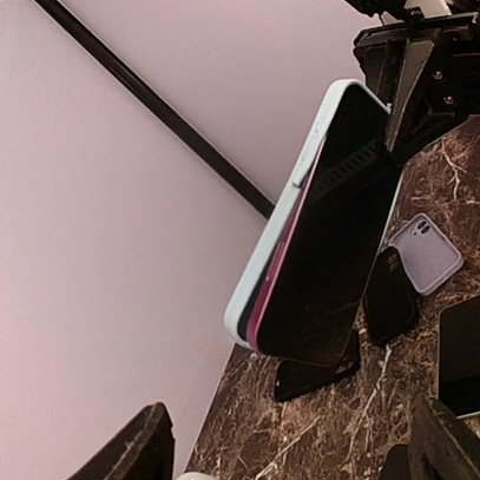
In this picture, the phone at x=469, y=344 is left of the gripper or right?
right

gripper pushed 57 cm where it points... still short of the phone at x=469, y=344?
No

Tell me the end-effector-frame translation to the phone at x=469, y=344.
Right 19.4 cm, down 19.8 cm and forward 22.9 cm

